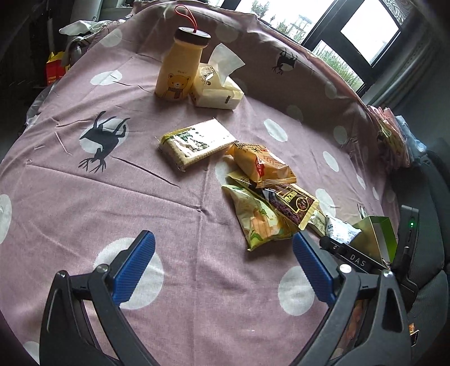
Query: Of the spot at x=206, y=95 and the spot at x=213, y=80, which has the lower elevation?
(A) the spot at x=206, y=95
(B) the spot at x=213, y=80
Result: (A)
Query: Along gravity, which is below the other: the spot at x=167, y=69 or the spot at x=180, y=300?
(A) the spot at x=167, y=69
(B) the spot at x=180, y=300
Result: (B)
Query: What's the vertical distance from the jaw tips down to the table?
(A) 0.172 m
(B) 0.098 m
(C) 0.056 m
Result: (C)
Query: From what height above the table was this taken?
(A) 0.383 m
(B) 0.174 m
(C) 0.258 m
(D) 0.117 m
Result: (B)
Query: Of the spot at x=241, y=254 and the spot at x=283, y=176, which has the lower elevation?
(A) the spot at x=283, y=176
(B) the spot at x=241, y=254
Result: (B)
